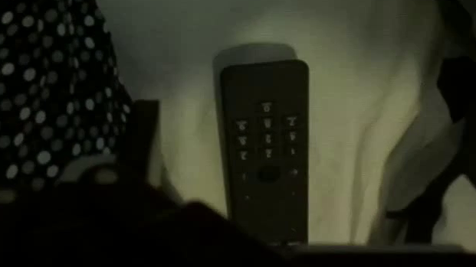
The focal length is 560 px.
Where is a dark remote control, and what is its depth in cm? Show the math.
Position in the image: (262, 87)
Edges: (223, 152), (306, 152)
Span in the image = 306 − 223 = 83 px
Real span ≈ 4.8 cm
Distance = focal length × real span ÷ span in the image = 560 × 4.8 ÷ 83 = 32.4 cm
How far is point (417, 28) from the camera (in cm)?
30.4
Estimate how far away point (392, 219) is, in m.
0.337
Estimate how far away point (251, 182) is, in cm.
32.5
